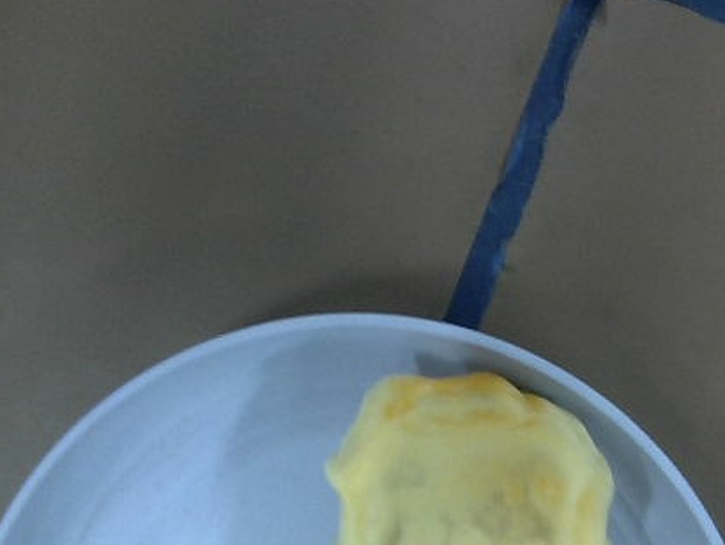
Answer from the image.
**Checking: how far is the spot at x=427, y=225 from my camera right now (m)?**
0.227 m

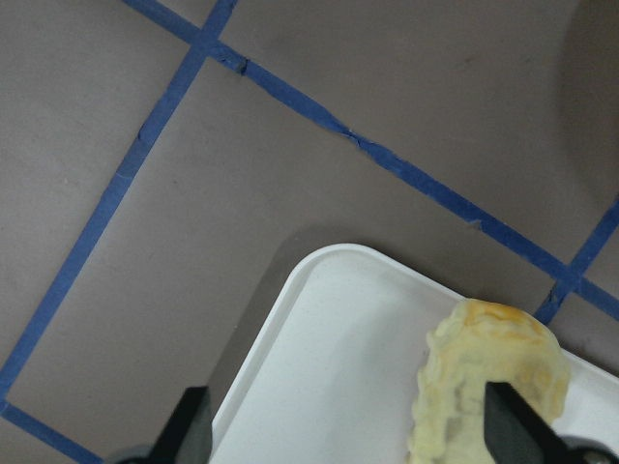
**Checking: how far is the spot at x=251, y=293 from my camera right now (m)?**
0.251 m

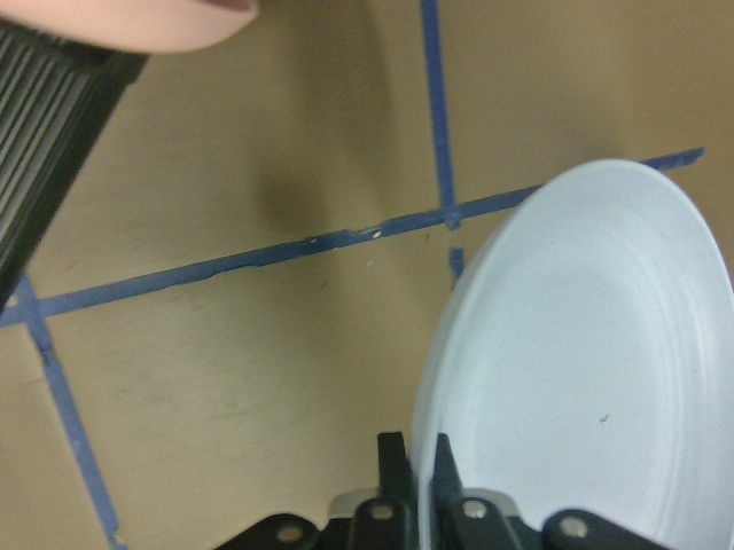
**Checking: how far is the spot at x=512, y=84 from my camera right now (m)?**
0.316 m

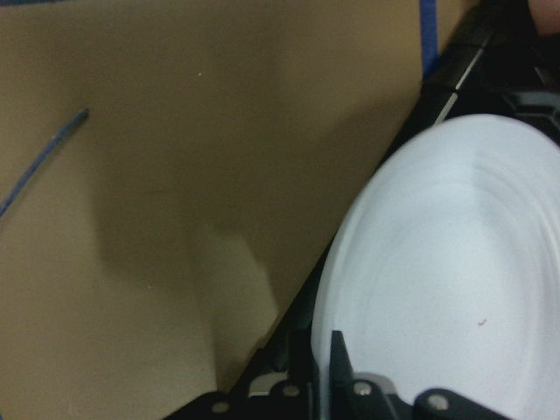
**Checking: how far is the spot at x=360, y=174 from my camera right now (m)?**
0.211 m

